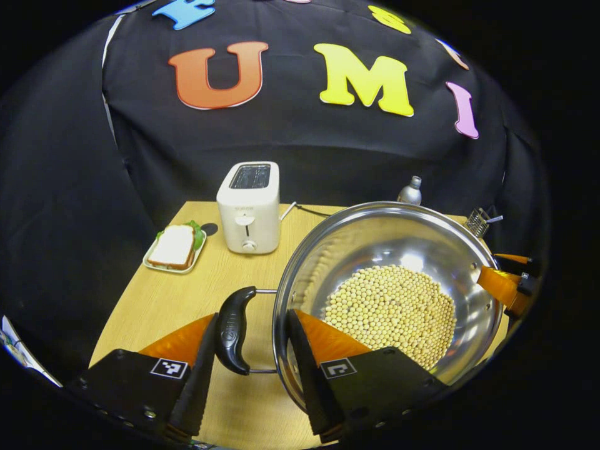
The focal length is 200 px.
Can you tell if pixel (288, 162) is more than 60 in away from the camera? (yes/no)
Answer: no
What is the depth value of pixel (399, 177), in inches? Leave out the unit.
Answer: 26.8
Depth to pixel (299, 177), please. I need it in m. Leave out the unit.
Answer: 0.658
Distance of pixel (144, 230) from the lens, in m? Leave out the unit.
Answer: 0.603
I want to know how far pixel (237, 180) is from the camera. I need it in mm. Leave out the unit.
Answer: 407
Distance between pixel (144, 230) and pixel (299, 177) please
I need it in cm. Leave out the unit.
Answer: 63.4
